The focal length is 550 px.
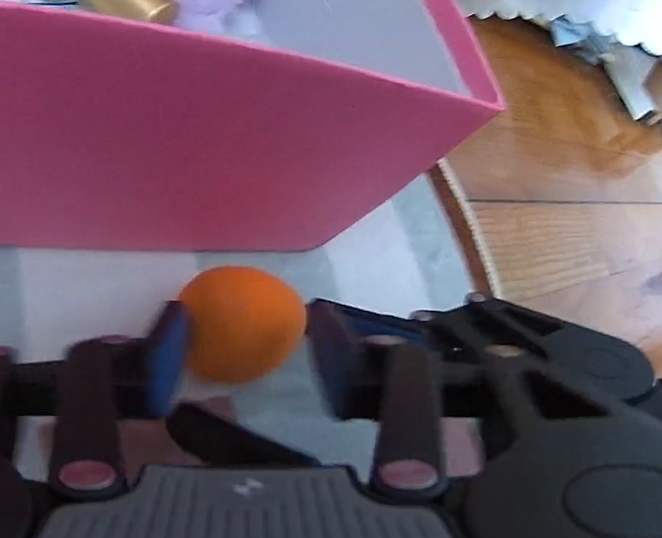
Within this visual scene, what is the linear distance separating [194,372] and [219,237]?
50mm

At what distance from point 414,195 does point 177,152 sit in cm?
18.9

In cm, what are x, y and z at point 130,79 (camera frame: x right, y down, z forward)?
(-4.0, -3.8, 10.0)

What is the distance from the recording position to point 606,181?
52.1cm

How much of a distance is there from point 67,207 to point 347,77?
88 mm

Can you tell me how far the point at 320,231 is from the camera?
8.46 inches

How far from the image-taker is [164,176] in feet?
0.463

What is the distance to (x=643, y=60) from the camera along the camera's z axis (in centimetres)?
68.5

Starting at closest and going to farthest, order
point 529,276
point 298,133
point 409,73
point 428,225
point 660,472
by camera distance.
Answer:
point 660,472
point 298,133
point 409,73
point 428,225
point 529,276

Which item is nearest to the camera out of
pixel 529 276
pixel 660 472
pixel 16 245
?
pixel 660 472

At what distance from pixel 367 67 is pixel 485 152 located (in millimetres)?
197

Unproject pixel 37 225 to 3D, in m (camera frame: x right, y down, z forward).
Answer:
(-0.088, -0.011, 0.149)

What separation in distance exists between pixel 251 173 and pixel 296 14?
0.442ft

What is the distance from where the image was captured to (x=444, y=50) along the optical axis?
17.8cm

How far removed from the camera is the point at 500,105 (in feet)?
0.523

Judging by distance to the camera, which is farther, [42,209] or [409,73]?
[409,73]

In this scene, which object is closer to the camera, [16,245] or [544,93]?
[16,245]

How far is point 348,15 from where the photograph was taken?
218mm

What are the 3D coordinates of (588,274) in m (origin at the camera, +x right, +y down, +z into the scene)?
(0.208, 0.011, 0.407)

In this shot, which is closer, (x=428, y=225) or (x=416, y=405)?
(x=416, y=405)

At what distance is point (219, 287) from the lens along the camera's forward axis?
0.168 metres

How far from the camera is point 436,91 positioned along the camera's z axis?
0.452 feet

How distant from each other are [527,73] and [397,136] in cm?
42.4
